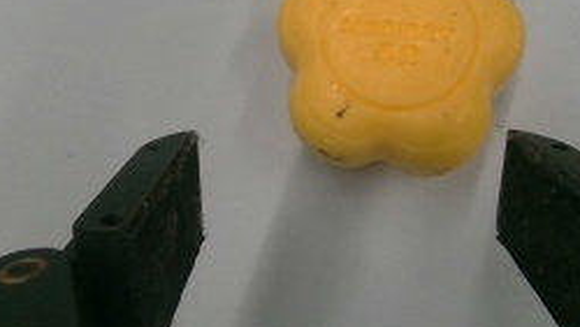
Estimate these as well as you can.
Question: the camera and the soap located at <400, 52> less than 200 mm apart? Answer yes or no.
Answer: Yes

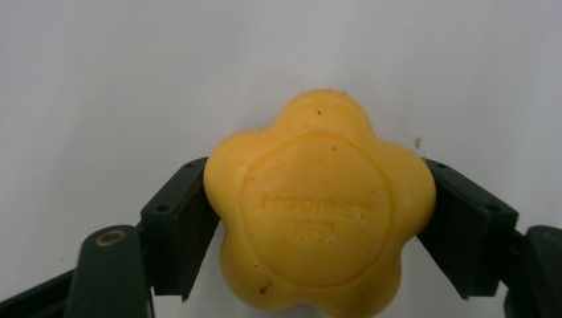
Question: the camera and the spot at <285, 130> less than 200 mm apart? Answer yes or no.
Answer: Yes

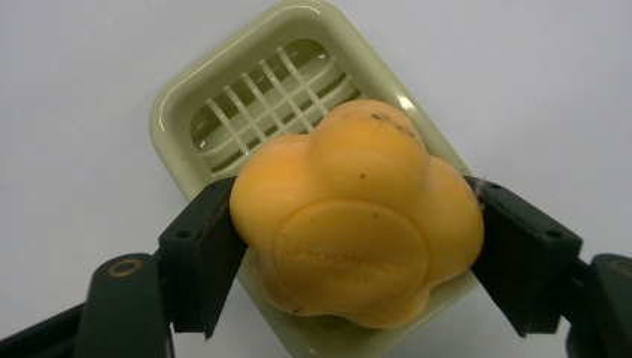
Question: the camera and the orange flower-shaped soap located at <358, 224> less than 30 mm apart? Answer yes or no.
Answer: No

